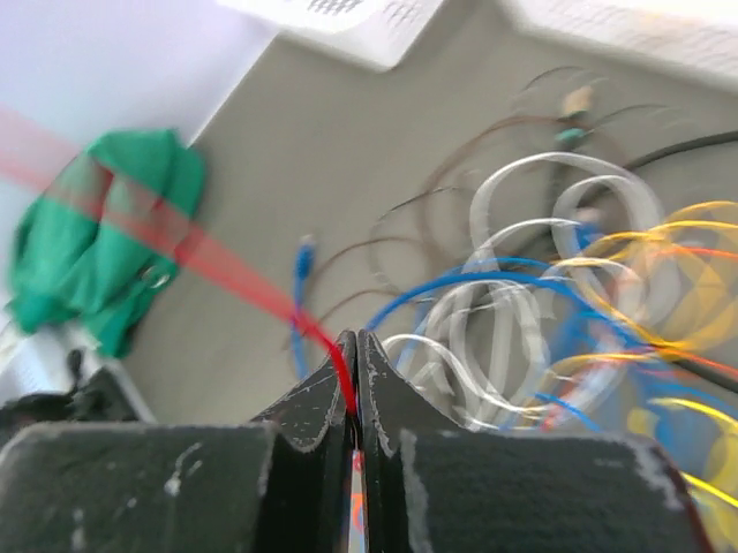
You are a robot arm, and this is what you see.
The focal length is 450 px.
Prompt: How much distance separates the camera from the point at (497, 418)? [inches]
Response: 12.5 inches

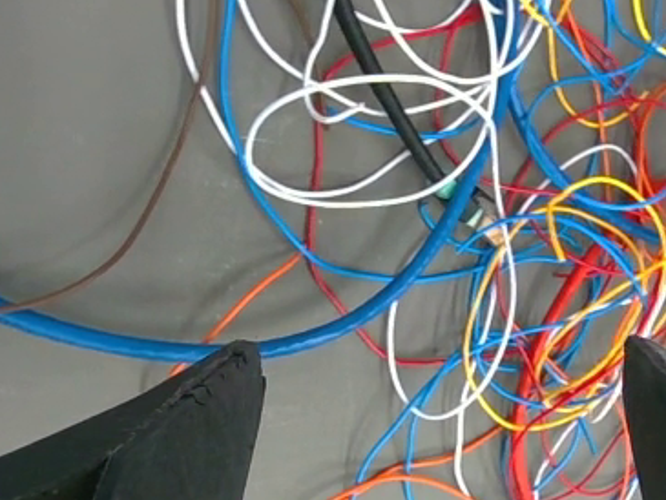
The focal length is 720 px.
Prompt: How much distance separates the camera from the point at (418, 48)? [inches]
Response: 10.2 inches

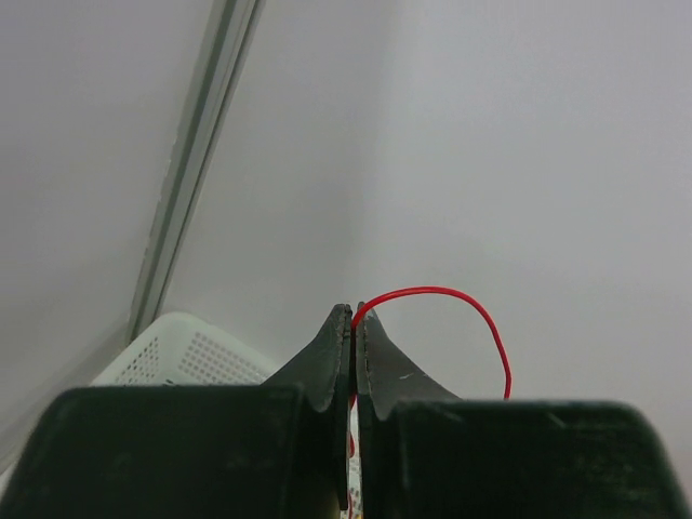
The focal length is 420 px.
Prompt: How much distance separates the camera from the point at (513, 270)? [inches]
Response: 17.0 inches

